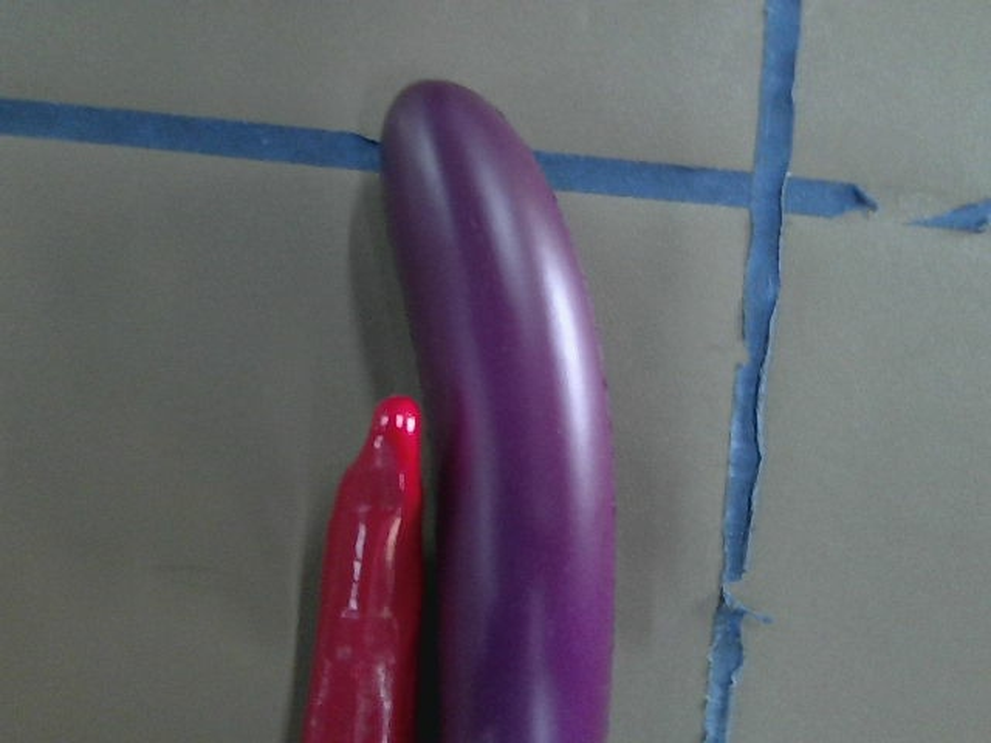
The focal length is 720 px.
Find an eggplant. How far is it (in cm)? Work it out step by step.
Location: (497, 301)
Edges: (428, 420), (605, 401)
Size in the image = √((605 − 428)² + (420 − 401)²) = 178 px
Real size ≈ 4.2 cm
Distance = focal length × real size ÷ size in the image = 720 × 4.2 ÷ 178 = 17.0 cm
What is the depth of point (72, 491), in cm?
18.9
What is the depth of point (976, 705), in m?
0.192
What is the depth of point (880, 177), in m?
0.196
